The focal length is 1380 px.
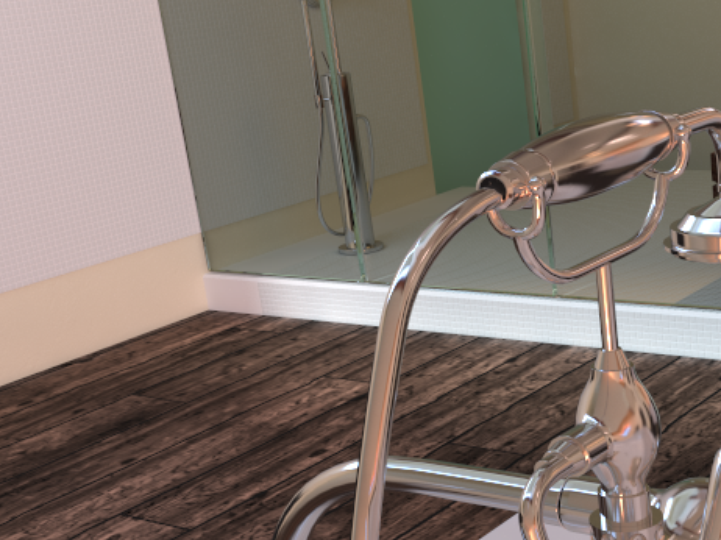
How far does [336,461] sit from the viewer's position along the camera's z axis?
3116 millimetres

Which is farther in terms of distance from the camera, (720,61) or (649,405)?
(720,61)

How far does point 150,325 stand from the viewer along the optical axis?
4474mm

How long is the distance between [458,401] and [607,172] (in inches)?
114

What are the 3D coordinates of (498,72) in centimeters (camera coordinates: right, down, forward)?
(37, -53, 369)

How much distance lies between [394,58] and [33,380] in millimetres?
1389

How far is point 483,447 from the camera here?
309cm

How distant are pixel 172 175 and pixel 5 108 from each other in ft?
2.13

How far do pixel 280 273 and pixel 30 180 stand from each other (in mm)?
820

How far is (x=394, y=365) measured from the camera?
0.47 meters

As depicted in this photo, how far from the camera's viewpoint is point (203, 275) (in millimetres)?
4635

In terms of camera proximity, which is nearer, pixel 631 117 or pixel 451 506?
pixel 631 117

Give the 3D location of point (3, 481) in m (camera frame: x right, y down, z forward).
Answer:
(-0.82, 0.49, 3.26)

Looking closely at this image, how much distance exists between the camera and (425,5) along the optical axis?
3.79 m

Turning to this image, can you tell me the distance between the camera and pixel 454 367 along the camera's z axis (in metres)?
3.70

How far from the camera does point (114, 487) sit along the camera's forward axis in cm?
313

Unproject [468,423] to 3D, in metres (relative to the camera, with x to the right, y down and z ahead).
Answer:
(0.26, 0.36, 3.25)

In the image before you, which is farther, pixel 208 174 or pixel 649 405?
pixel 208 174

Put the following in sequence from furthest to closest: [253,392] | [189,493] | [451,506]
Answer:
1. [253,392]
2. [189,493]
3. [451,506]

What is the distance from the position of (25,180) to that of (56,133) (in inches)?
7.0

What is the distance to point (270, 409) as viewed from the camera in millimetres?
3537

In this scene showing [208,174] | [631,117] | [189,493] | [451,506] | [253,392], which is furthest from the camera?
[208,174]

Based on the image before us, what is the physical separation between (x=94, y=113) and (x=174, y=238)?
0.50m
